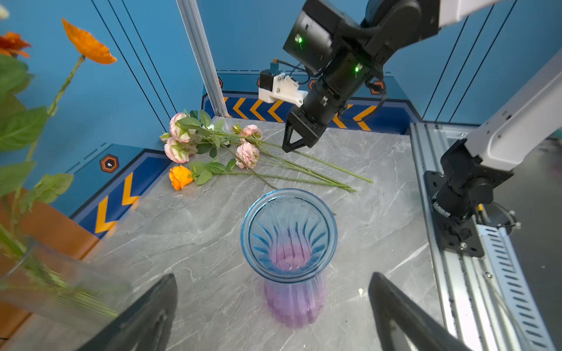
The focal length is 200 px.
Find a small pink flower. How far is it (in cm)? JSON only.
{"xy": [246, 151], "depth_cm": 57.4}
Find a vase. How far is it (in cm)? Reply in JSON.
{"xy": [289, 229], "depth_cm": 24.8}
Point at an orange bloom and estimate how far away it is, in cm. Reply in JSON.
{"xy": [90, 48], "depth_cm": 25.4}
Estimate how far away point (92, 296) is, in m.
0.331
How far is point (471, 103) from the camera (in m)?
0.561
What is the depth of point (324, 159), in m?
0.586
